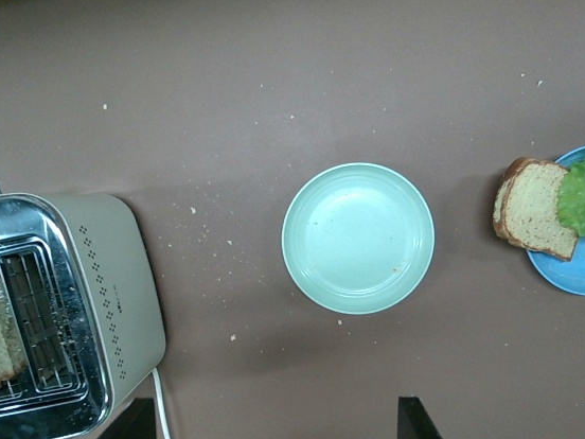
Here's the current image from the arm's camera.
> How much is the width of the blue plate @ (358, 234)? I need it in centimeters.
19.8 centimeters
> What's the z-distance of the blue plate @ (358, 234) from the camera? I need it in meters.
0.551 meters
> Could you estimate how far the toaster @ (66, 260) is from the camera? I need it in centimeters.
38.2 centimeters
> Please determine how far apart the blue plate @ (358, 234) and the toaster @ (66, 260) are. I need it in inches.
13.5 inches
